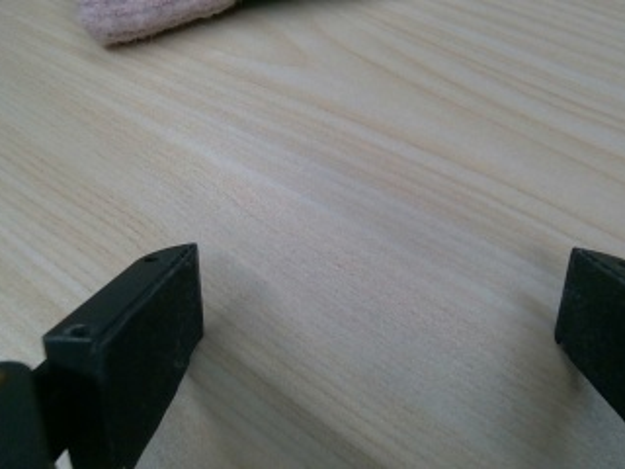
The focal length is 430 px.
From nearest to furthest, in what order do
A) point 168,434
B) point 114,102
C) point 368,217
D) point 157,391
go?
point 157,391
point 168,434
point 368,217
point 114,102

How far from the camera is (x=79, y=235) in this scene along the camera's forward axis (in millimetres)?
117

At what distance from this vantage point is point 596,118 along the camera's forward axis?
0.129 meters

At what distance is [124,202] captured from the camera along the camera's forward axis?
12.2 centimetres

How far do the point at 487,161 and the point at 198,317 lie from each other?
91mm

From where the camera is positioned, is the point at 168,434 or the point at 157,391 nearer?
the point at 157,391

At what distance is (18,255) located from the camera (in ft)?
0.378

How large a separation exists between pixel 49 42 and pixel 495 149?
0.158 m

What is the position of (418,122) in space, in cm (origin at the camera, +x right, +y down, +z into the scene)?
(3.3, -3.5, 13.1)

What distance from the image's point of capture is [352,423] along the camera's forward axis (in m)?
0.092

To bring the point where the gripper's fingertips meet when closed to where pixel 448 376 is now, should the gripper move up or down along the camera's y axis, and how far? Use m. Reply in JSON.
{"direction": "down", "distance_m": 0.024}

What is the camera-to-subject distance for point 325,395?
0.095m

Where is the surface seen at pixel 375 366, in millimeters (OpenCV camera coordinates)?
(15, 31, 97)

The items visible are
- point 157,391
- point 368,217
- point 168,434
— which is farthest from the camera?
point 368,217

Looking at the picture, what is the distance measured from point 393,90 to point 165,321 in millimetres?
103

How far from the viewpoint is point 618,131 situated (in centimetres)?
12.6

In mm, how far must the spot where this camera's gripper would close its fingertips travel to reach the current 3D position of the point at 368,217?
14

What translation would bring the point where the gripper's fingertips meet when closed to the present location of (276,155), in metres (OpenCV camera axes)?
(-0.026, -0.032, 0.015)

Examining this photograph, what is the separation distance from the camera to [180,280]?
80 millimetres

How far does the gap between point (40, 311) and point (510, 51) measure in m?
0.164

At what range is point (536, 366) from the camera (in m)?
0.095

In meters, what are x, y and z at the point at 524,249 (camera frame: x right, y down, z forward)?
(0.056, 0.004, 0.109)

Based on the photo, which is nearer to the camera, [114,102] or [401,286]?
[401,286]

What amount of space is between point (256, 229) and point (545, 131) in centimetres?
9.3

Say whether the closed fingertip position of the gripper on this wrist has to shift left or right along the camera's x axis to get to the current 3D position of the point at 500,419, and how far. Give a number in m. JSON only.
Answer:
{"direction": "right", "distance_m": 0.026}

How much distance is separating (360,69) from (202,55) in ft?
0.181

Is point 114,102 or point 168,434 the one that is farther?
point 114,102
